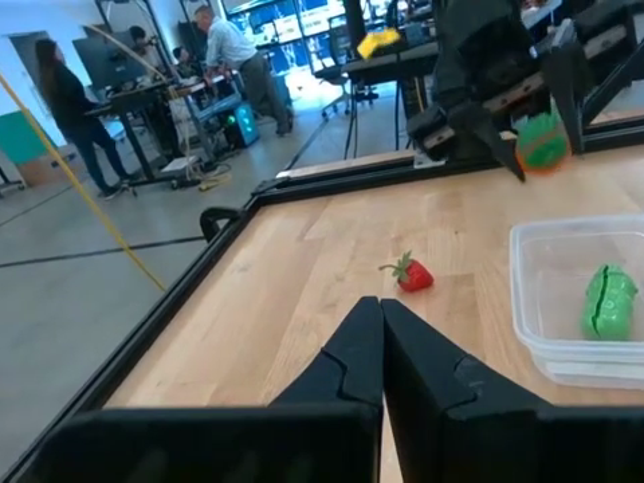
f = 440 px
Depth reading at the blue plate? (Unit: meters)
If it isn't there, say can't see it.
can't see it

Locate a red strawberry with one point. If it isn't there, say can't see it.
(412, 274)

